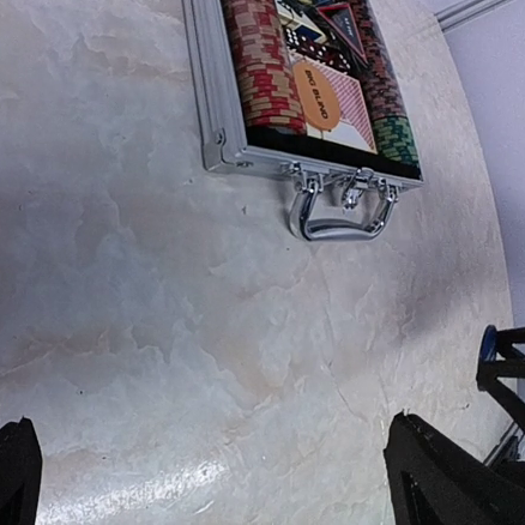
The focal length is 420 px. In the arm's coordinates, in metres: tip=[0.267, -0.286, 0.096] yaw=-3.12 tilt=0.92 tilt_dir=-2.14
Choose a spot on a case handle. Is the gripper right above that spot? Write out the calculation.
Case handle: at (309, 183)
Going straight down, the gripper lands at: (84, 405)
Gap right in the picture ≈ 0.114 m
Gap up in the picture ≈ 0.114 m
Picture right, in the arm's axes = (cos(yaw), sin(yaw)) = (cos(-3.12), sin(-3.12)) = (-1.000, -0.022)
Picture up, in the arm's axes = (-sin(yaw), cos(yaw)) = (0.022, -1.000)
Move = gap right · picture right + gap up · picture up = 0.114 · (-1.000, -0.022) + 0.114 · (0.022, -1.000) = (-0.111, -0.117) m
Goal = tip + move = (0.267, -0.286) + (-0.111, -0.117) = (0.156, -0.403) m
Distance to move = √((-0.111)² + (-0.117)²) = 0.161 m
Lined up (within 0.02 m)? 0.161 ≥ 0.02, so no
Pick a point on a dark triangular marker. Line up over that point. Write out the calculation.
Dark triangular marker: at (339, 14)
Going straight down, the gripper lands at: (84, 405)
Gap right in the picture ≈ 0.169 m
Gap up in the picture ≈ 0.272 m
Picture right, in the arm's axes = (cos(yaw), sin(yaw)) = (cos(-3.12), sin(-3.12)) = (-1.000, -0.022)
Picture up, in the arm's axes = (-sin(yaw), cos(yaw)) = (0.022, -1.000)
Move = gap right · picture right + gap up · picture up = 0.169 · (-1.000, -0.022) + 0.272 · (0.022, -1.000) = (-0.163, -0.276) m
Goal = tip + move = (0.267, -0.286) + (-0.163, -0.276) = (0.104, -0.562) m
Distance to move = √((-0.163)² + (-0.276)²) = 0.321 m
Lined up before the move (within 0.02 m)? 0.321 ≥ 0.02, so no
